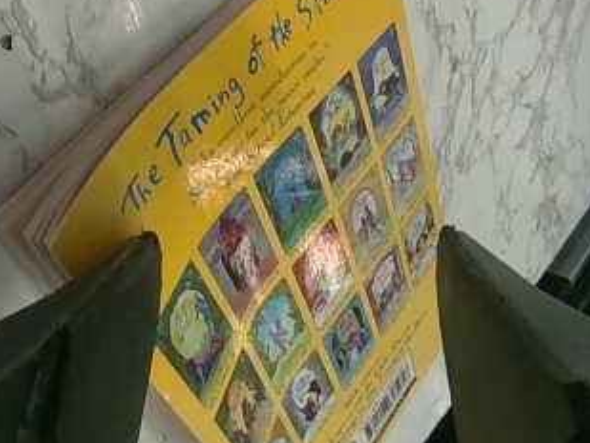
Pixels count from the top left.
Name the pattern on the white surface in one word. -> Marble
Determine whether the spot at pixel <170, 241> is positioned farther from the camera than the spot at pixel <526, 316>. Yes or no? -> yes
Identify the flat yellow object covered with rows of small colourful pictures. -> It is a paperback book.
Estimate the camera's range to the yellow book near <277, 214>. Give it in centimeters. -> 19.7 centimetres
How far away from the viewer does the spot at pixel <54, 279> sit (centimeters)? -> 14.5 centimetres
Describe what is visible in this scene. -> A yellow paperback book lies on a white surface with grey marbled veining, its cover showing a grid of small colourful illustrations, a barcode and the handwritten-style words "The Taming of the". Two dark gripper fingers reach in from the lower left and lower right, in front of the book. Part of a black object is visible at the right edge.
